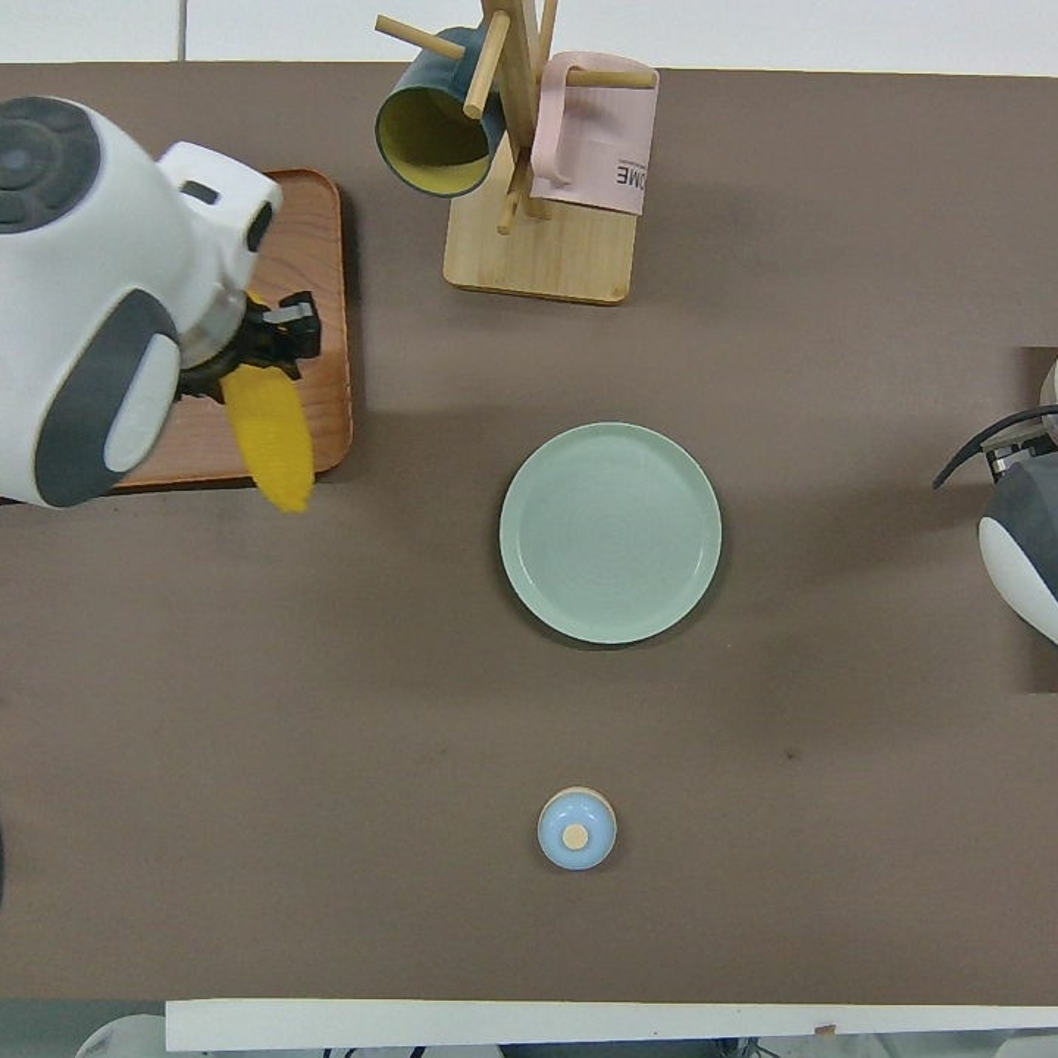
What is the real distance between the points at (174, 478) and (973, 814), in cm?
72.8
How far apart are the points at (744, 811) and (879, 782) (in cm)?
11.6
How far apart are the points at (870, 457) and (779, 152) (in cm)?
28.3
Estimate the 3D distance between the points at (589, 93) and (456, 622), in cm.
42.5
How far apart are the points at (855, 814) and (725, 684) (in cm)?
15.4
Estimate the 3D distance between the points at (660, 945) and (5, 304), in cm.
65.5
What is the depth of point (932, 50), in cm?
89.0
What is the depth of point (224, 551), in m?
0.847
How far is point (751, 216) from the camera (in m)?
0.880
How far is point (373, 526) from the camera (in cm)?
84.9
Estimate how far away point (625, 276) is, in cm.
86.9
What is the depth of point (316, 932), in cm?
82.0
